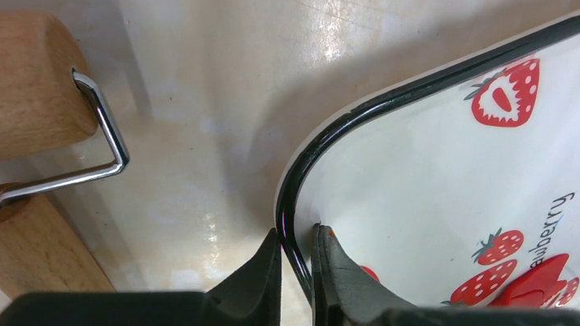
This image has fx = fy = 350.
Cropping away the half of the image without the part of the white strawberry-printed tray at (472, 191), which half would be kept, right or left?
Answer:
Right.
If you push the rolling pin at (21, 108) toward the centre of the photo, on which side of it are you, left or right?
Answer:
Left.
